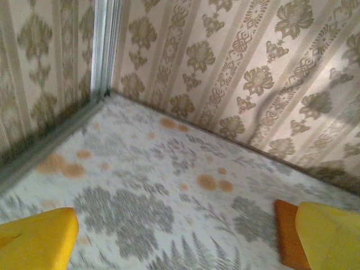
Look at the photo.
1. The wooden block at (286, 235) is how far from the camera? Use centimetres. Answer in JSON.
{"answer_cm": 37.5}
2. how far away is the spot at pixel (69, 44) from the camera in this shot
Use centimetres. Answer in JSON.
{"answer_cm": 42.1}
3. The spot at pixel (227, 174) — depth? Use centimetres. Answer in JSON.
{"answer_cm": 46.7}
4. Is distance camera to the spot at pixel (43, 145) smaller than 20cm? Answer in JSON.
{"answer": false}
